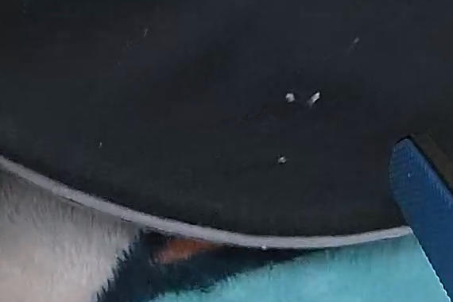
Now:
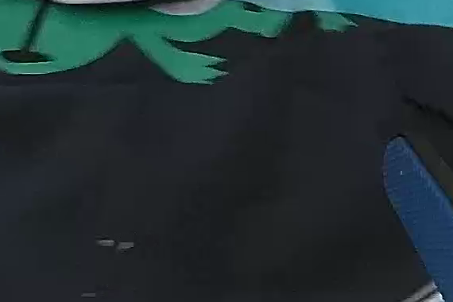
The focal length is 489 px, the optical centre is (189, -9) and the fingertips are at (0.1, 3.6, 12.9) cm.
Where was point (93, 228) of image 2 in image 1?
[247, 76]
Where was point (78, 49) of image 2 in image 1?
out of view
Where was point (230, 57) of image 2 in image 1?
out of view
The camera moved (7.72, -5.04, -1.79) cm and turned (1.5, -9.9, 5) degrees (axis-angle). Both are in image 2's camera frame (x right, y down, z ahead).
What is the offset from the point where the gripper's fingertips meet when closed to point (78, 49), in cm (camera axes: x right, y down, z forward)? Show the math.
Match in image 1: out of view, so can't triangulate
Depth ≈ 18.8 cm
Right of the camera = (x - centre x) * depth / focal length = (78 - 189) * 18.8 / 489 = -4.3 cm
Down from the camera = (y - centre y) * depth / focal length = (49 - (-9)) * 18.8 / 489 = 2.2 cm
From the fingertips = (right, down, depth) - fingertips = (-4.3, 2.2, 18.8) - (0.1, 3.6, 12.9) = (-4.4, -1.4, 5.9) cm
Between the fingers? no
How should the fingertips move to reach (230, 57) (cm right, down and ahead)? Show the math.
Match in image 1: out of view, so can't triangulate
Depth ≈ 18.2 cm
Right of the camera = (x - centre x) * depth / focal length = (230 - 189) * 18.2 / 489 = 1.5 cm
Down from the camera = (y - centre y) * depth / focal length = (57 - (-9)) * 18.2 / 489 = 2.5 cm
From the fingertips = (right, down, depth) - fingertips = (1.5, 2.5, 18.2) - (0.1, 3.6, 12.9) = (1.4, -1.1, 5.3) cm
Between the fingers? no
